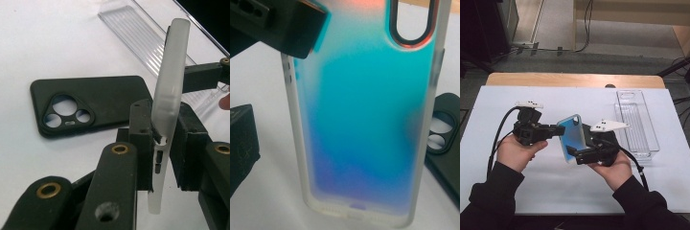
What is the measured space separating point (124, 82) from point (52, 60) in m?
0.106

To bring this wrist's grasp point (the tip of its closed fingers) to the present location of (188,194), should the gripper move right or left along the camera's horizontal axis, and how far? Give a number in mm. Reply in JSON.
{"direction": "right", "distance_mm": 76}

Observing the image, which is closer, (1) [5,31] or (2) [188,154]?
(2) [188,154]

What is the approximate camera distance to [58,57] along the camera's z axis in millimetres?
305

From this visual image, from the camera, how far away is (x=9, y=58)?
0.277 m

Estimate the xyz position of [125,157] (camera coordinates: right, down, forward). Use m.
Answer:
(0.004, 0.014, 0.069)

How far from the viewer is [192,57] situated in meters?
0.416

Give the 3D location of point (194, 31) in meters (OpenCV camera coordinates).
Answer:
(0.187, -0.196, 0.467)

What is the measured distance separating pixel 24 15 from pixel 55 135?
0.197 m

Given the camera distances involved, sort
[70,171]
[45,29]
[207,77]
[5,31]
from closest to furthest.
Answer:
1. [207,77]
2. [70,171]
3. [5,31]
4. [45,29]

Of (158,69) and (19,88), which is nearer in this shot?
(19,88)

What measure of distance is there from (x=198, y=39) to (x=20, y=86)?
0.385m

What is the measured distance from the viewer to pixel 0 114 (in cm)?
24.0

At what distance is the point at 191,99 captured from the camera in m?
0.354

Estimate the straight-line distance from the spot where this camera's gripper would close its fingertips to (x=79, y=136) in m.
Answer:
0.162

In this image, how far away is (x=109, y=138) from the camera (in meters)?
0.269

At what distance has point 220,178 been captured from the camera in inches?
2.26

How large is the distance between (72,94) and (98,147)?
0.074m

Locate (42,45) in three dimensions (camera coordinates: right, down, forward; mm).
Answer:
(-101, -98, 305)

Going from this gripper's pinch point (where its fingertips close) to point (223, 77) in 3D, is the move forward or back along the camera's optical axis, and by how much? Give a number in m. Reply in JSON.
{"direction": "forward", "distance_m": 0.060}

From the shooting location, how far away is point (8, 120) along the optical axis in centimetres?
23.9

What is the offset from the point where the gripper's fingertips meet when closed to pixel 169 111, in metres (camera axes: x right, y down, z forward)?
(0.000, -0.003, -0.029)

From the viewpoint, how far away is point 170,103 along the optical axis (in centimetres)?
8.1

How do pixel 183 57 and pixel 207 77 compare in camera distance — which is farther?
pixel 207 77

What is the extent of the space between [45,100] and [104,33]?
0.174 m

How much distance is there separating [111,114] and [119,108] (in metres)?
0.015

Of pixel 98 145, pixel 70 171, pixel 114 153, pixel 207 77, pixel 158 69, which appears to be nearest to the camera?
pixel 114 153
